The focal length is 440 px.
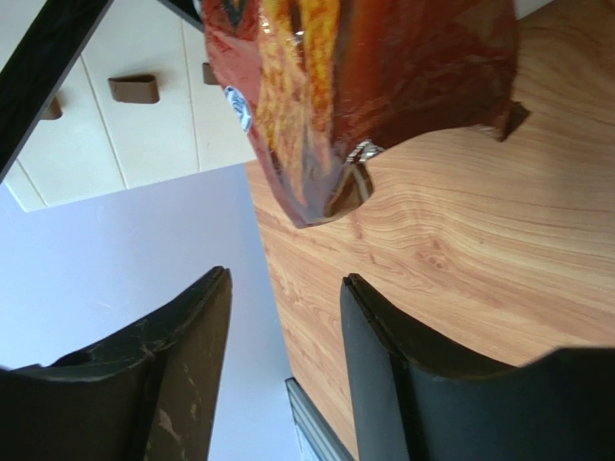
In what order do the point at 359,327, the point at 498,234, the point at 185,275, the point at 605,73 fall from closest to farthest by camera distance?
the point at 359,327 → the point at 605,73 → the point at 498,234 → the point at 185,275

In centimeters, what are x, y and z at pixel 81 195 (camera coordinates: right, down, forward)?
(-22.1, -3.5, 41.1)

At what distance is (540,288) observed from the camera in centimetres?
17.1

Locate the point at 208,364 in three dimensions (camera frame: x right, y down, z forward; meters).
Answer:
(-0.025, 0.034, 0.108)

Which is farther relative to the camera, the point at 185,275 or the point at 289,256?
the point at 185,275

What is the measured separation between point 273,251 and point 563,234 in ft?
1.445

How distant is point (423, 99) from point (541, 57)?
0.066 meters

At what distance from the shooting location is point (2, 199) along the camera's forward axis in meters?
0.535

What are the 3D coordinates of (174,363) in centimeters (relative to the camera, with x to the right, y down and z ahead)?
(-2.4, 2.4, 7.7)

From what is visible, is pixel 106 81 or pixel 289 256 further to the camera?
pixel 289 256

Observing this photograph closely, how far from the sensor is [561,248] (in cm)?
15.7

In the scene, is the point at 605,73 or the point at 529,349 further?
the point at 529,349

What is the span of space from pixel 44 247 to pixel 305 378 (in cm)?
39.4

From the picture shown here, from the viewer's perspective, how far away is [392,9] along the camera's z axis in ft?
0.312

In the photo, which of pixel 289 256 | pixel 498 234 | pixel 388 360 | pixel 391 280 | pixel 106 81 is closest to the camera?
pixel 388 360

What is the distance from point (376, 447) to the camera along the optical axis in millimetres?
83

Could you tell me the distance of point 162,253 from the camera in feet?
2.023

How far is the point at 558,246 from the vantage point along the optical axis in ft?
0.517

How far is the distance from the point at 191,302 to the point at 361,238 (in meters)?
0.213

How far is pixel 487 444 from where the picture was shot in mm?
45

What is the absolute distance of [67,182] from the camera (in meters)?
0.391

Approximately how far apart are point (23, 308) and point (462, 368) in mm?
646

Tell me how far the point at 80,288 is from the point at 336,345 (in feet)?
1.241
